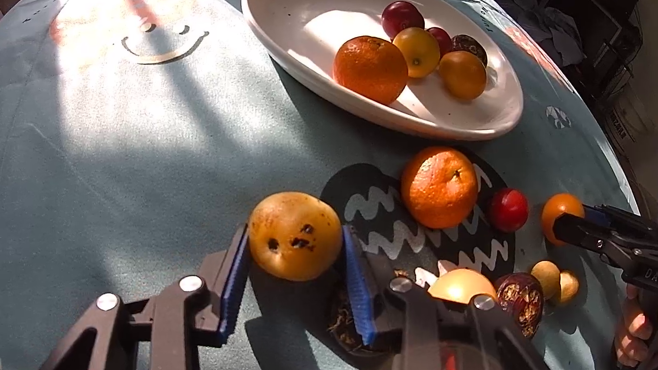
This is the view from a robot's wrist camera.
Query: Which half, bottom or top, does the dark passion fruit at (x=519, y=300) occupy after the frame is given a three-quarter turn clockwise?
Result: top
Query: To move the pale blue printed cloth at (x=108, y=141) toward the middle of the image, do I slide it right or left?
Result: right
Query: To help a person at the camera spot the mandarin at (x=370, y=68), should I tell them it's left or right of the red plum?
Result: left
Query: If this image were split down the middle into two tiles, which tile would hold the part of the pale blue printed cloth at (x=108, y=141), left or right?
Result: left
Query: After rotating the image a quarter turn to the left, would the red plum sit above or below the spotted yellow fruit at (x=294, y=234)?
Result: above
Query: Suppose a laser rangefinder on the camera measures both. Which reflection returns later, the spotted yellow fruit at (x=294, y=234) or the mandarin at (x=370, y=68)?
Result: the mandarin
